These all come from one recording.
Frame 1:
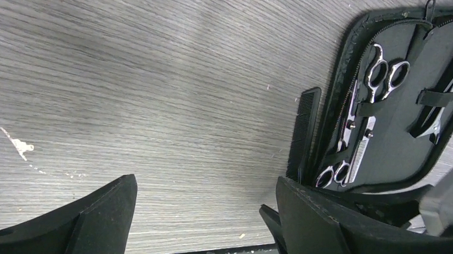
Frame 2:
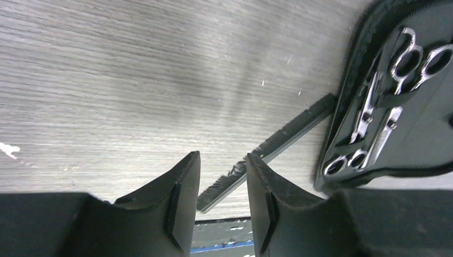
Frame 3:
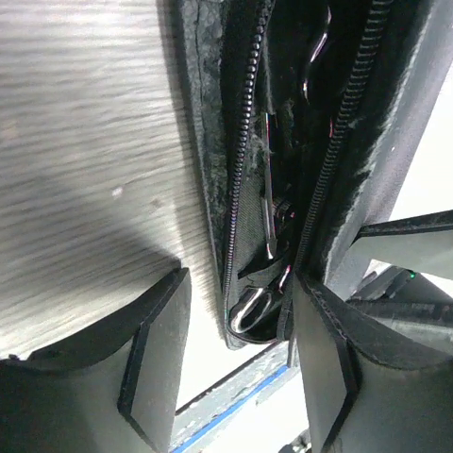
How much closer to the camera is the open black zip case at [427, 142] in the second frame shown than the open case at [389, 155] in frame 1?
0.077 m

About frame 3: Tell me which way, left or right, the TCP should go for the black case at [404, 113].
right

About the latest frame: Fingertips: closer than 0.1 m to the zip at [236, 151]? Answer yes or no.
yes

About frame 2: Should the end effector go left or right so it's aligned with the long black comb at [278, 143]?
right

